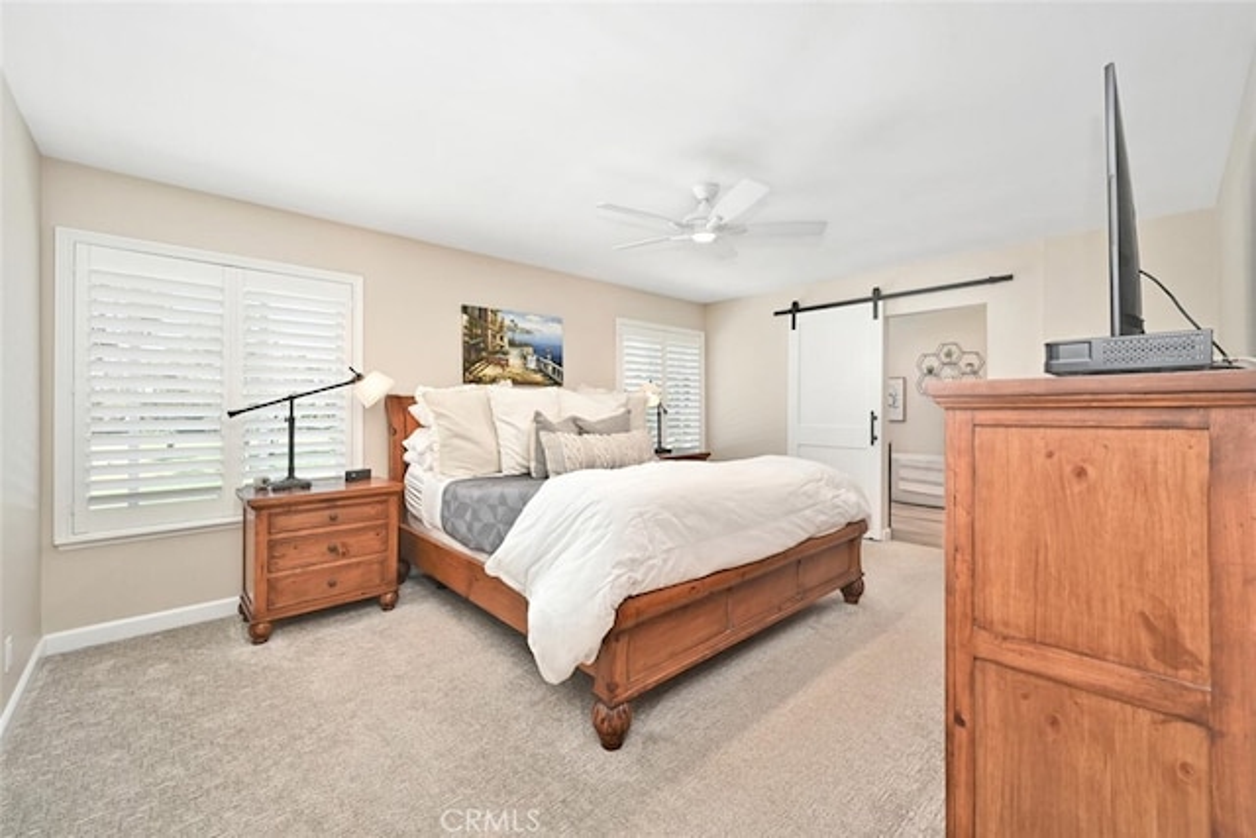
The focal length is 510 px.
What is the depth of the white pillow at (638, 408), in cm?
438.3
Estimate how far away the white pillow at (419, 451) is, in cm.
348.0
